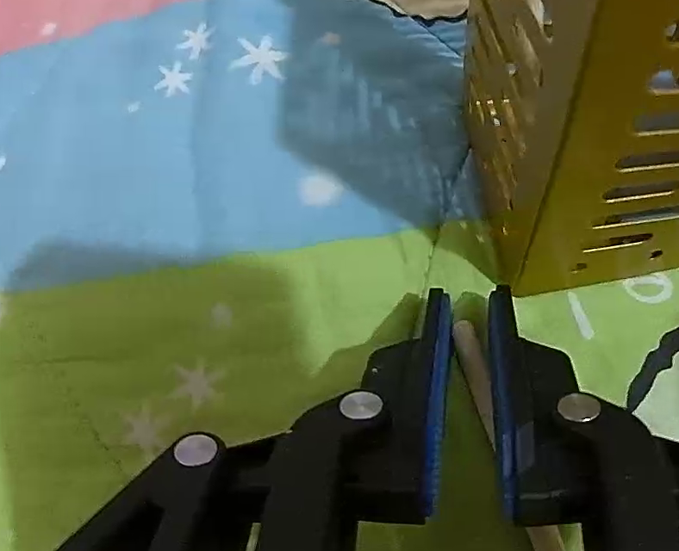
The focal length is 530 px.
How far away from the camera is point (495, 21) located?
106 mm

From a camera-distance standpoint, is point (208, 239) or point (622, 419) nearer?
point (622, 419)

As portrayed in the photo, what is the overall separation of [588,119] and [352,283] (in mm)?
76

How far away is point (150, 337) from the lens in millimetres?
137

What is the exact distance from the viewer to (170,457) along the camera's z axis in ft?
0.249

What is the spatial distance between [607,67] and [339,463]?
70 millimetres

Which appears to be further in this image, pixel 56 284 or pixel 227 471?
pixel 56 284

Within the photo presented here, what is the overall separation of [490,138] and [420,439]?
0.081m

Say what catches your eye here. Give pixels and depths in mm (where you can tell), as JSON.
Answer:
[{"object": "cartoon-print quilt", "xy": [124, 144], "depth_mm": 165}, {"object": "pale wooden chopstick", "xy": [482, 385]}]

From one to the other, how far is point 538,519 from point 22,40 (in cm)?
26.1

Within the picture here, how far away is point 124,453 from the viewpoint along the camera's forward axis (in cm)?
12.4

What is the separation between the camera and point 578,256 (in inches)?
4.59

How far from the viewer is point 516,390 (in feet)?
0.283

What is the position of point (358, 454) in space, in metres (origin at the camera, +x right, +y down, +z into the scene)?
(0.002, 0.027, 0.078)

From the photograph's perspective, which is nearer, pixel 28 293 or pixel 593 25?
pixel 593 25

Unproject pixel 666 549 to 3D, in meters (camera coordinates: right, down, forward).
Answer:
(0.035, 0.035, 0.048)

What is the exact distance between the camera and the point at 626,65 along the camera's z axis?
2.61 inches

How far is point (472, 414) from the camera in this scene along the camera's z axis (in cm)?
11.8
